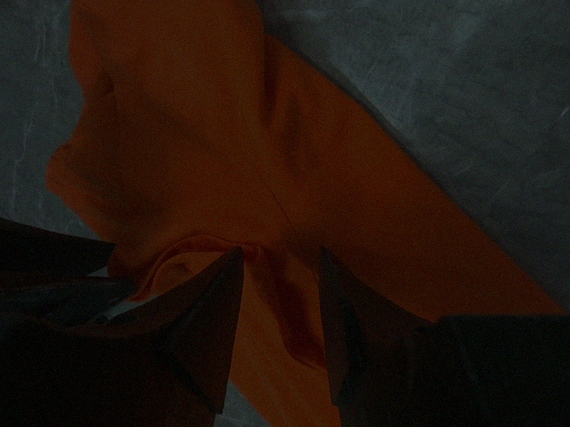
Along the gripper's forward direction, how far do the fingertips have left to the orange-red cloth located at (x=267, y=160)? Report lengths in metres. 0.021
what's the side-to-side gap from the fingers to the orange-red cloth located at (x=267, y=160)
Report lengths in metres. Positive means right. -0.004
